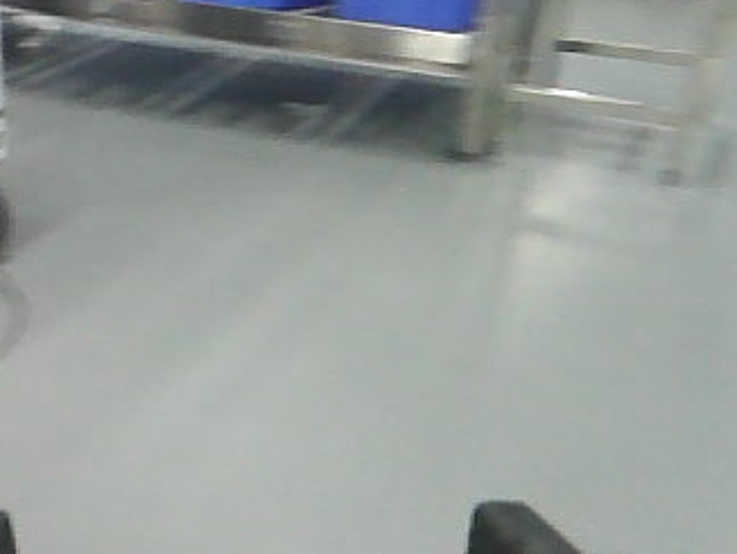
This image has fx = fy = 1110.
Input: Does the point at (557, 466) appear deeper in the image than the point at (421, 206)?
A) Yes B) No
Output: B
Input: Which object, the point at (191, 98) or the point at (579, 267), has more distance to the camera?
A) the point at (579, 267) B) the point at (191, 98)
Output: B
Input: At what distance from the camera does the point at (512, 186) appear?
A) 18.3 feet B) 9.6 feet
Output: B
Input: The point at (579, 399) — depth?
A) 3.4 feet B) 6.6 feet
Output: B
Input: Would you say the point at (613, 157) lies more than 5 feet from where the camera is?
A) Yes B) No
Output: A
